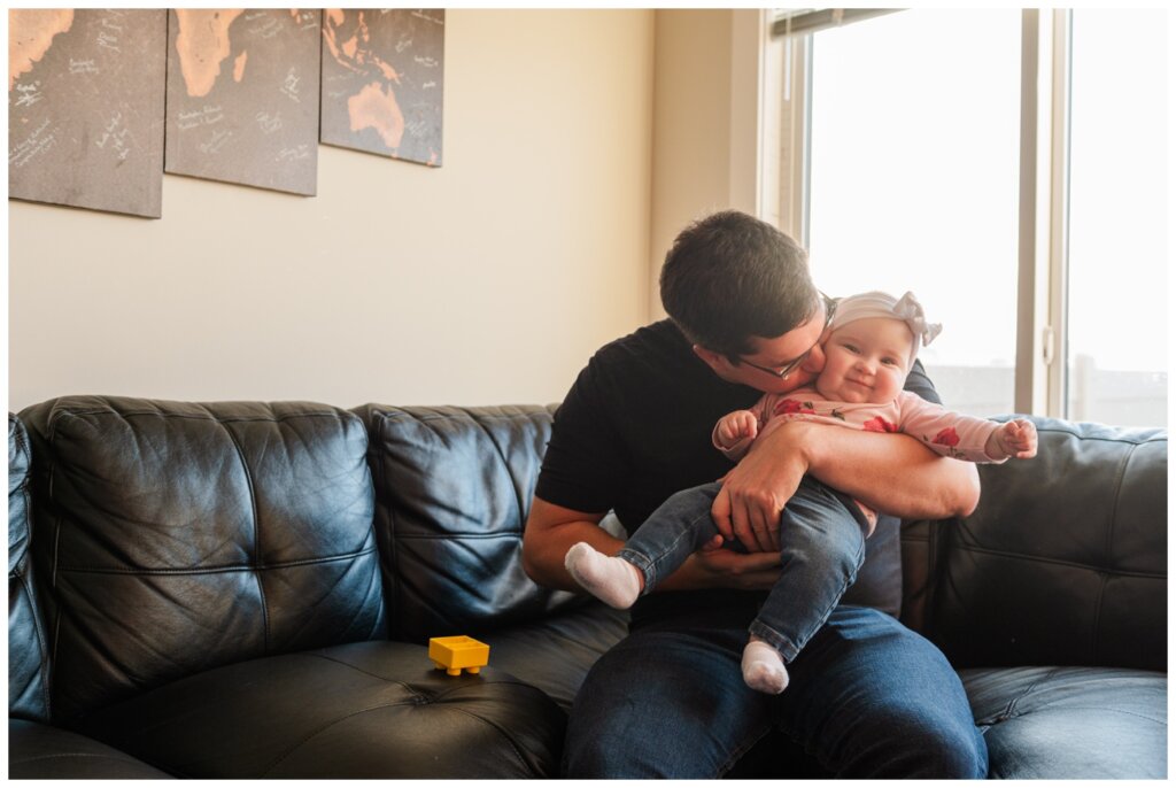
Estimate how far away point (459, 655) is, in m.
1.541
